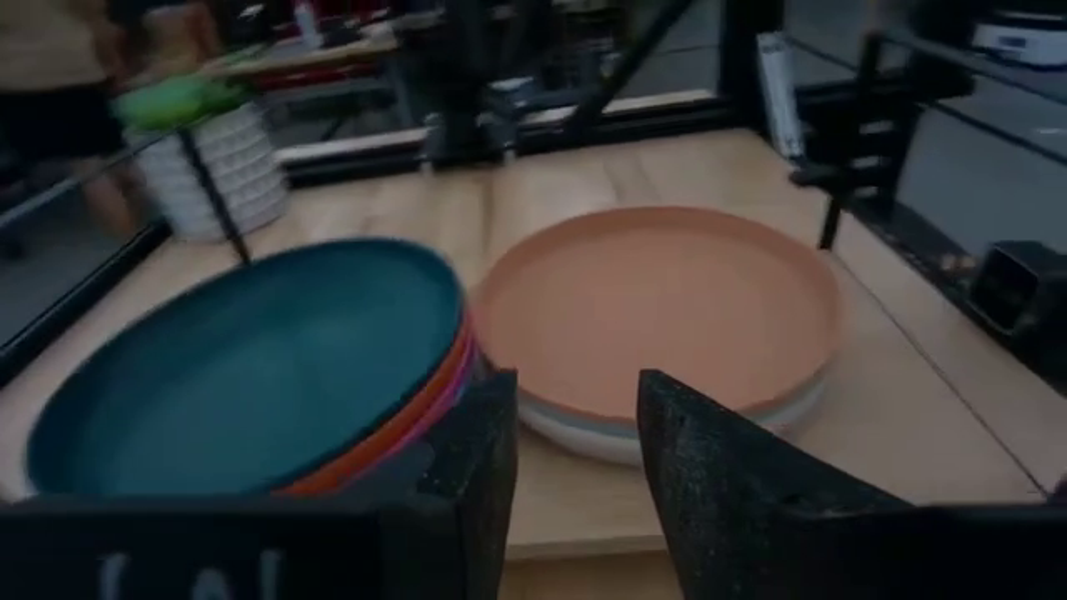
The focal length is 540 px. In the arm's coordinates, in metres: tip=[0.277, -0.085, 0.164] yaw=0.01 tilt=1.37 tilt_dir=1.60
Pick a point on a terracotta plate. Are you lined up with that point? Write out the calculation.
Terracotta plate: at (667, 309)
Spot straight below the gripper: below the image
Gap right in the image: about 0.061 m
Gap up in the image: about 0.196 m
Image right, in the arm's axes = (cos(yaw), sin(yaw)) = (cos(0.01), sin(0.01)) = (1.000, 0.010)
Image up, in the arm's axes = (-sin(yaw), cos(yaw)) = (-0.010, 1.000)
Move = gap right * image right + gap up * image up = 0.061 * (1.000, 0.010) + 0.196 * (-0.010, 1.000) = (0.059, 0.197) m
Target = tip + move = (0.277, -0.085) + (0.059, 0.197) = (0.336, 0.112) m
Distance to move = sqrt(0.059^2 + 0.197^2) = 0.206 m
Lined up (within 0.02 m)? 0.206 >= 0.02, so no
